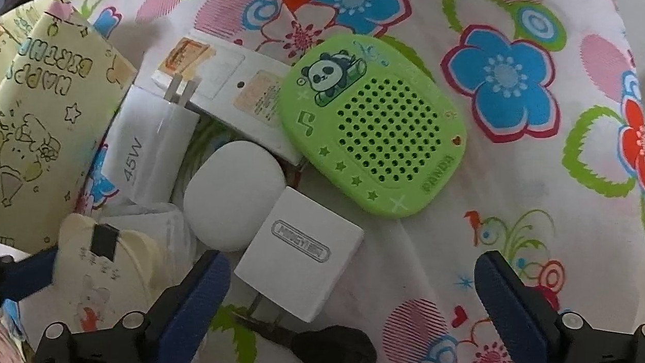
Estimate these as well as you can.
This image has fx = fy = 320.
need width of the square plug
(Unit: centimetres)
4.0
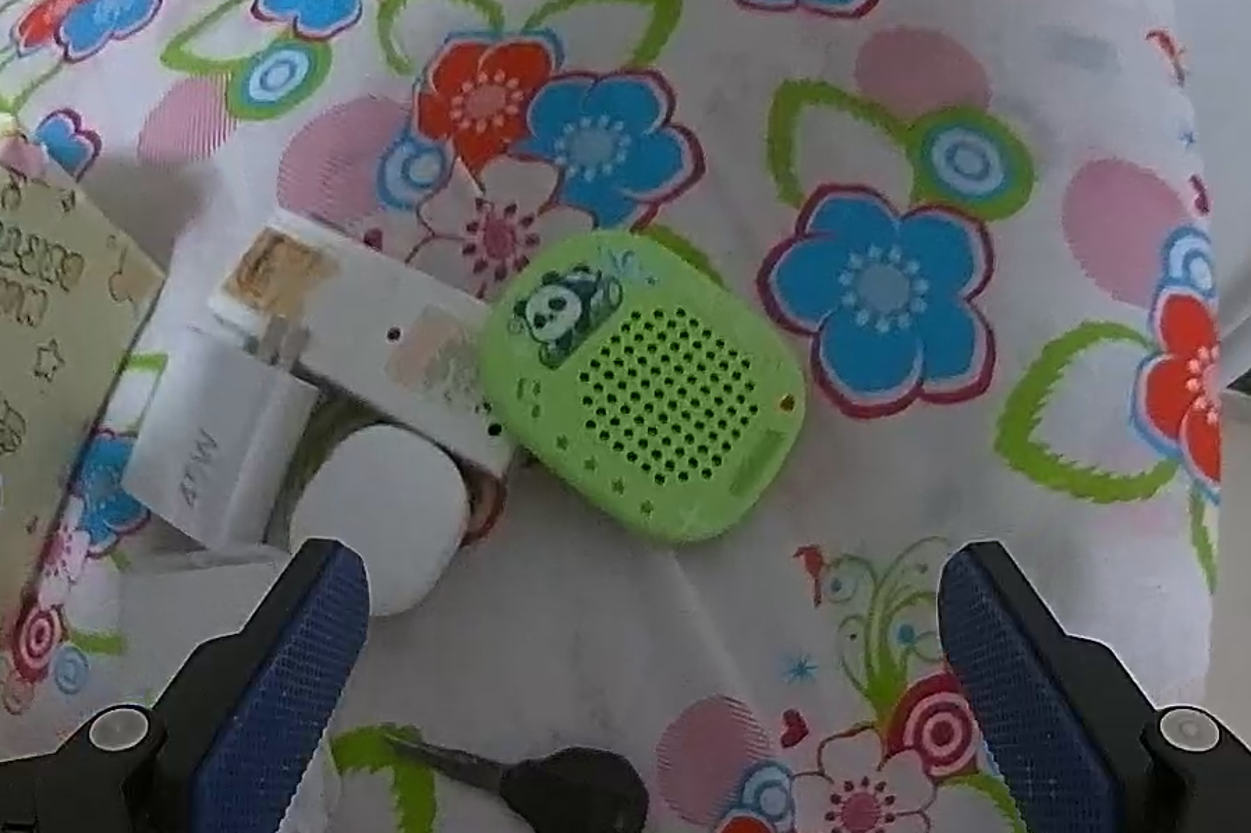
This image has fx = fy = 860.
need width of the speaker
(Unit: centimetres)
9.3
